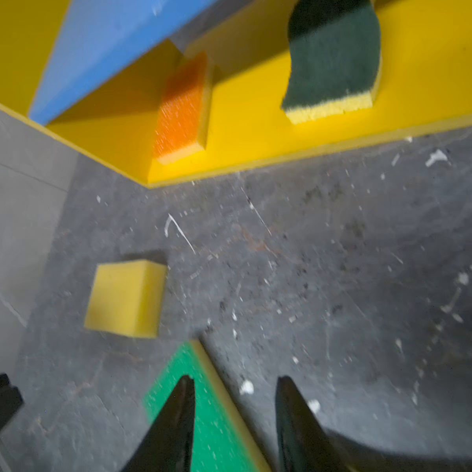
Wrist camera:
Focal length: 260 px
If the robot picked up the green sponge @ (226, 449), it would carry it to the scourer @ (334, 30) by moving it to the right in the frame.
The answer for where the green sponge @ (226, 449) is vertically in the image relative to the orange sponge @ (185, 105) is down.
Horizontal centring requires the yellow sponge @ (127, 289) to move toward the right.
